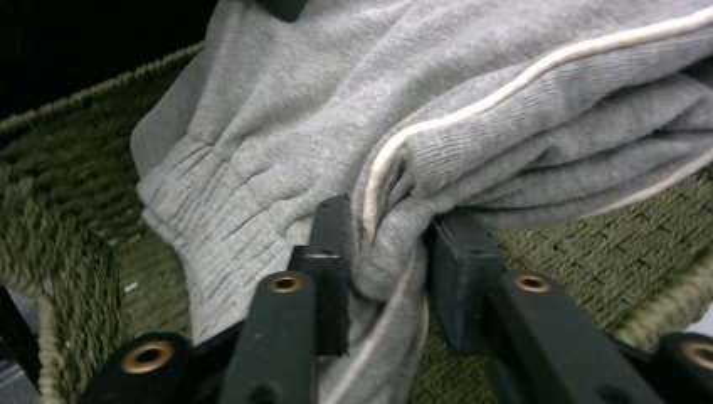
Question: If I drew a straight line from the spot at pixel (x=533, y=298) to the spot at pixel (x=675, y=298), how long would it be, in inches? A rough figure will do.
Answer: ~7 inches

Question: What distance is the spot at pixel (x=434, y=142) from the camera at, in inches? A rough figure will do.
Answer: ~3 inches

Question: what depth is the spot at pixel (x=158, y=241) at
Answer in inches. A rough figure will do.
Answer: ~11 inches

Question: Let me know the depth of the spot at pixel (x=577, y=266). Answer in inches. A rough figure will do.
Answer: ~8 inches

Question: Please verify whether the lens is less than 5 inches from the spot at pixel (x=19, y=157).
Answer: No

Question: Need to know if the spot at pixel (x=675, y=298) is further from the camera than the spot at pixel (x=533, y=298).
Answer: Yes

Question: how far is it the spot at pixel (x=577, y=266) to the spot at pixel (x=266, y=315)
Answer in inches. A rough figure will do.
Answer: ~8 inches

